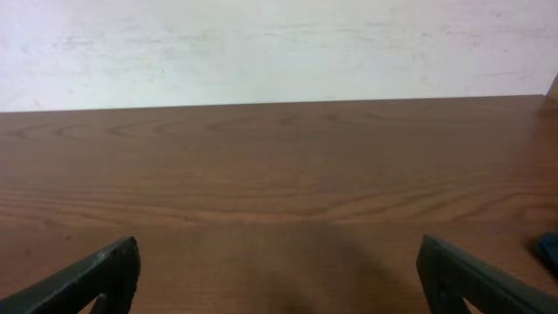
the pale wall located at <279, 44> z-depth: 541mm
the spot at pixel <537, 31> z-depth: 512mm
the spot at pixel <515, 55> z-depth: 536mm
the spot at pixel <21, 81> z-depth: 604mm
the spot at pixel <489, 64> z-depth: 548mm
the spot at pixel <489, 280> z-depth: 65mm
